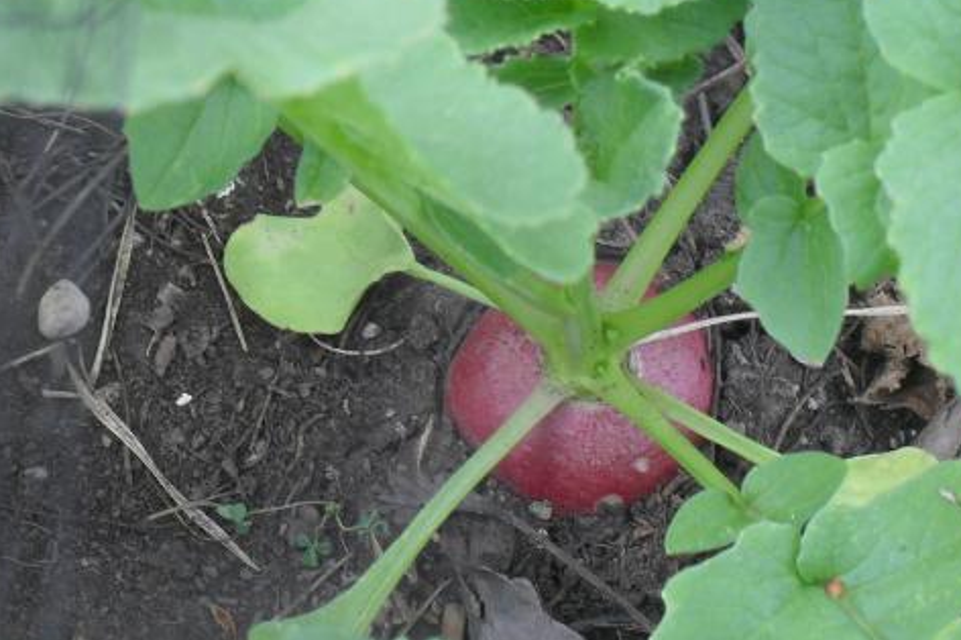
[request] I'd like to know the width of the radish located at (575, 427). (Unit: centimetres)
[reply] 4.0
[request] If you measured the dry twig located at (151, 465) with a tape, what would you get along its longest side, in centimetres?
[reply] 4.3
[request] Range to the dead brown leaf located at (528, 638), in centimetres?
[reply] 32.3
